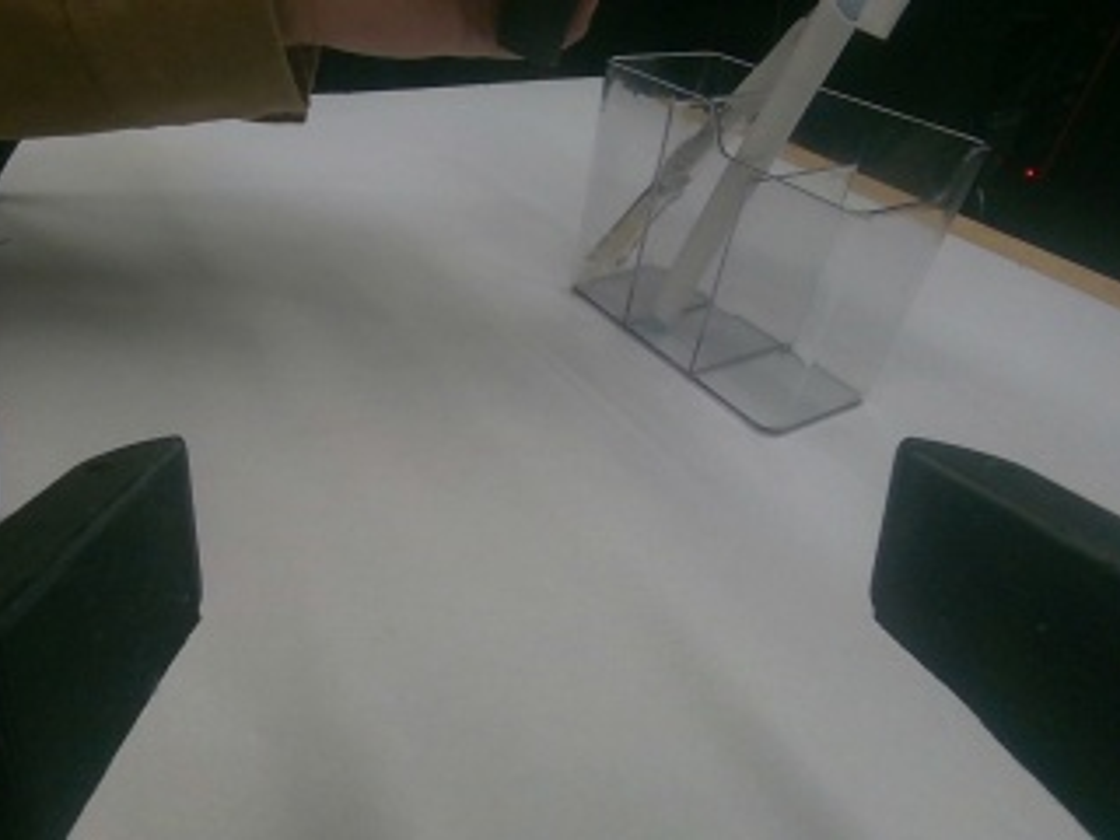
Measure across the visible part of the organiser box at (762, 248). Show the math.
Actual span ≈ 12.8 cm
Edges: (588, 190), (910, 297)
Apparent span = sqrt((910 - 588)^2 + (297 - 190)^2) = 339 px
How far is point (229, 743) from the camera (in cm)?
17.0
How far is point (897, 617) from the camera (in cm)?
8.9
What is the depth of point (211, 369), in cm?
28.5
